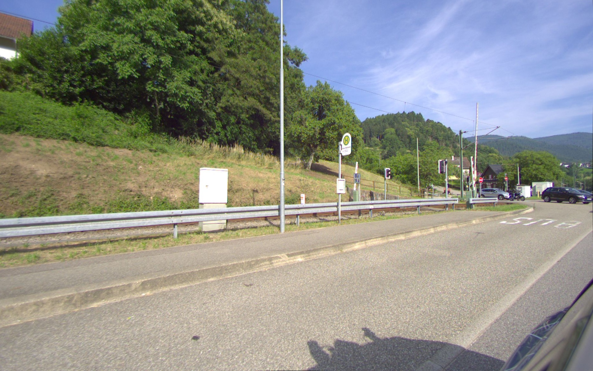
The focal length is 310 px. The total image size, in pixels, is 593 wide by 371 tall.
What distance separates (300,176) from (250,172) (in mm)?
4627

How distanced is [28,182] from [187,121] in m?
12.8

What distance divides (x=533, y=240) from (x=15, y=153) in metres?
20.3

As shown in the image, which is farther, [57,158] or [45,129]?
[45,129]

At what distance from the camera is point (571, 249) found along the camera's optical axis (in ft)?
24.1

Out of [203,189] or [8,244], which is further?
[203,189]

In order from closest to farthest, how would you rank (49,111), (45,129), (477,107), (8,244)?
(8,244)
(45,129)
(49,111)
(477,107)

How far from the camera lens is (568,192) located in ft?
104

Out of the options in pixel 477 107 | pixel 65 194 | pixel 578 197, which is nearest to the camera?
pixel 65 194

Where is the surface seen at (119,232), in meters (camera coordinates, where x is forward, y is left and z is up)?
(8.54, 4.81, -1.35)

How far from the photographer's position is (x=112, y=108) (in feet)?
77.1

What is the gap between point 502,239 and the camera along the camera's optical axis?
28.6 feet

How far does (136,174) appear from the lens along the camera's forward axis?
16328mm

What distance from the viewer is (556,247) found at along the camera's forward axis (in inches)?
294

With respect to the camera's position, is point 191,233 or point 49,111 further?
point 49,111

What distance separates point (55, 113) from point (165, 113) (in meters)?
9.09

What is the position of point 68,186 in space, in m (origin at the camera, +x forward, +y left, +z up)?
(14.03, 10.25, -0.18)

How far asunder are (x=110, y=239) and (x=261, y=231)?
3.67 m

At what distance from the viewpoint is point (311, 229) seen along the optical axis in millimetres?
9460

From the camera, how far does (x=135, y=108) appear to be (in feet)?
75.6

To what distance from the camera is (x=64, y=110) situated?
60.5ft

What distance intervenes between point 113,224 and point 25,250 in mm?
1581

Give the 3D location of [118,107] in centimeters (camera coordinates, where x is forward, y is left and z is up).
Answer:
(2211, 1254, 516)
